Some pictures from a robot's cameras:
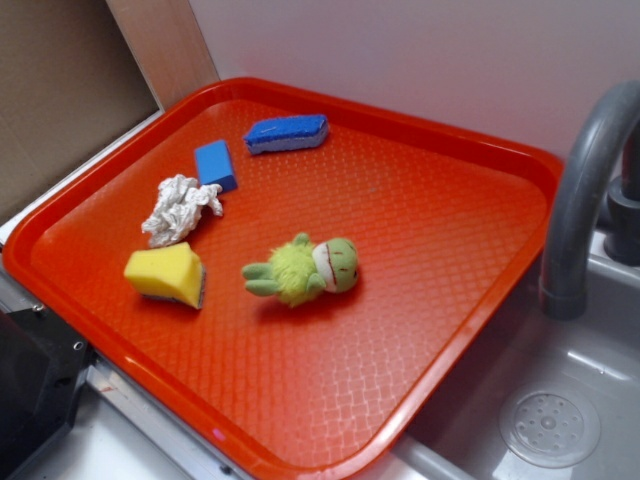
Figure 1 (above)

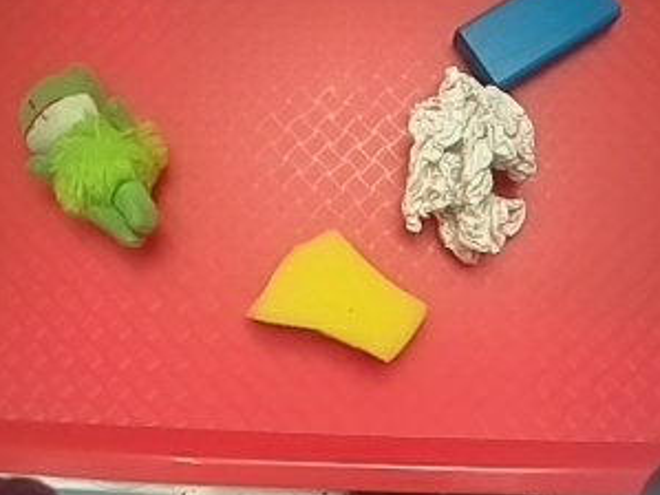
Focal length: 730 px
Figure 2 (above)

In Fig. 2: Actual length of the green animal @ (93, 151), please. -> ~65 millimeters
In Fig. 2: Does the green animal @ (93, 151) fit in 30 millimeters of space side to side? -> no
